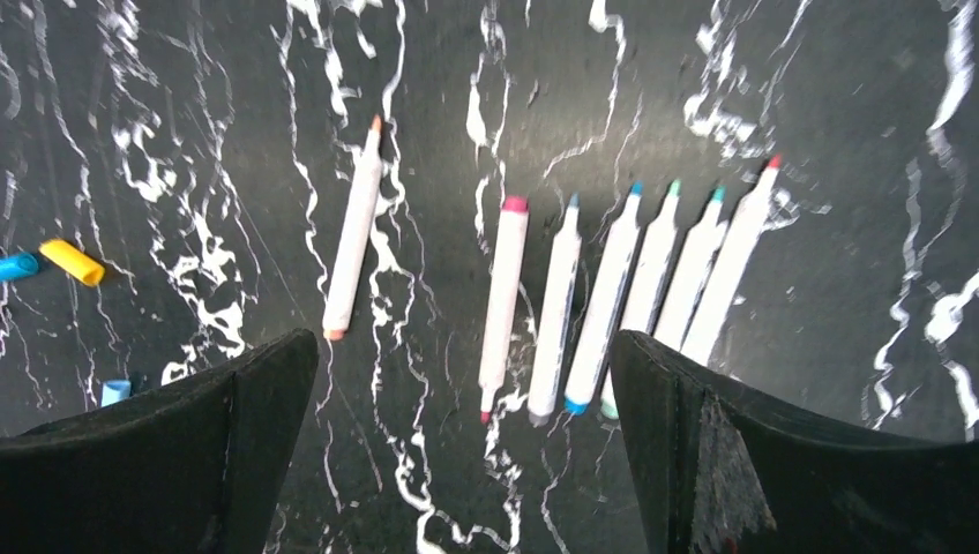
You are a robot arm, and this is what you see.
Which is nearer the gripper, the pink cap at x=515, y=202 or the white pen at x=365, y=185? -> The pink cap
